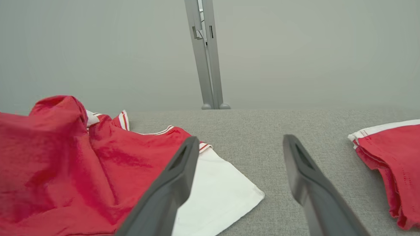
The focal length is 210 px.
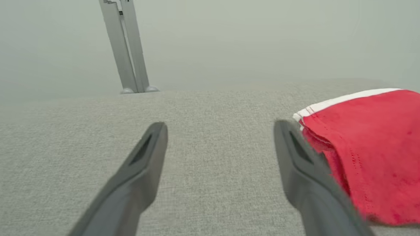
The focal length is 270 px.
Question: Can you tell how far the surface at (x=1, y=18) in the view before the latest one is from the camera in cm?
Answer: 77.9

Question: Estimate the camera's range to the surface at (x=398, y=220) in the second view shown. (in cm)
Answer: 21.1

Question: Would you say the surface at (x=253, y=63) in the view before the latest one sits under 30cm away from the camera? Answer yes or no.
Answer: no

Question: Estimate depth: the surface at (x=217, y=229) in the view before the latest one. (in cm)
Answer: 21.6

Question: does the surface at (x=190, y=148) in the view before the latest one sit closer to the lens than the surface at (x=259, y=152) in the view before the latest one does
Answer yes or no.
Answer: yes

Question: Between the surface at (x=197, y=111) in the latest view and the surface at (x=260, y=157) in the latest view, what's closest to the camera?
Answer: surface at (x=260, y=157) in the latest view

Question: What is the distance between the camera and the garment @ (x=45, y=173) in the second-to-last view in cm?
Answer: 26.1

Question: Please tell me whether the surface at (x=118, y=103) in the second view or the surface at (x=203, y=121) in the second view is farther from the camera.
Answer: surface at (x=118, y=103) in the second view

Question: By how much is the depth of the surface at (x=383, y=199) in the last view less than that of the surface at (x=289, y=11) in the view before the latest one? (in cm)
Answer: 36.3

